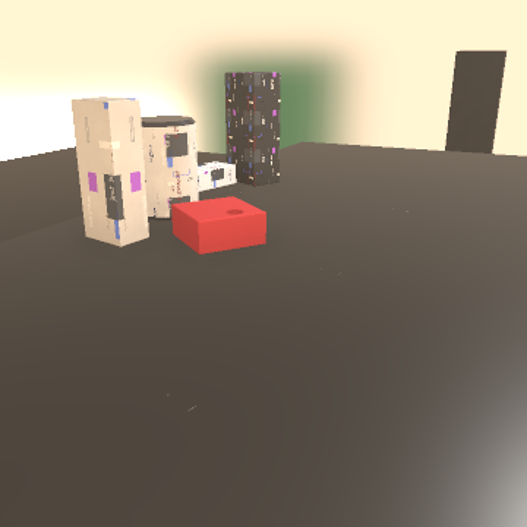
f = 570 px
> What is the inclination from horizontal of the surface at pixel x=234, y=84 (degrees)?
approximately 90 degrees
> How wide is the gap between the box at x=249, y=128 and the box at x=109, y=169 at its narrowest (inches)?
approximately 10 inches
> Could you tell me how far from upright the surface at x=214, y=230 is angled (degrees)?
approximately 0 degrees
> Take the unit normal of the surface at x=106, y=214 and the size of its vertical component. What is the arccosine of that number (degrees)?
approximately 90 degrees
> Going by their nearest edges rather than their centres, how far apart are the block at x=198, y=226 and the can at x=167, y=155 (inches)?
approximately 2 inches
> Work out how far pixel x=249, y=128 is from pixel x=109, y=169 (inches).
approximately 12 inches
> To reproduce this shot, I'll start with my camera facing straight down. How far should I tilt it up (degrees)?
approximately 70 degrees
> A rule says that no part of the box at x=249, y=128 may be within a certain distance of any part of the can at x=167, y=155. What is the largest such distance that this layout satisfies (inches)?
approximately 5 inches
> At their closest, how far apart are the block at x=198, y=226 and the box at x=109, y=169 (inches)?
approximately 1 inch
